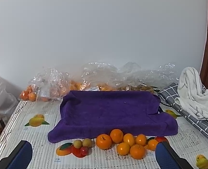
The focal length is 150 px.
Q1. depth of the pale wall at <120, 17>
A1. 597 mm.

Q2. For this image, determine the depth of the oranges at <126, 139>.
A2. 379 mm.

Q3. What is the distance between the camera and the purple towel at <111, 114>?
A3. 506 mm.

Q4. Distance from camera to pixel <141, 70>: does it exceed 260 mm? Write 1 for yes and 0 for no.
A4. 1

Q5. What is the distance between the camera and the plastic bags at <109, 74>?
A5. 637 mm.

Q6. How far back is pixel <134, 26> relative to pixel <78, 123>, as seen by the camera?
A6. 166 mm.

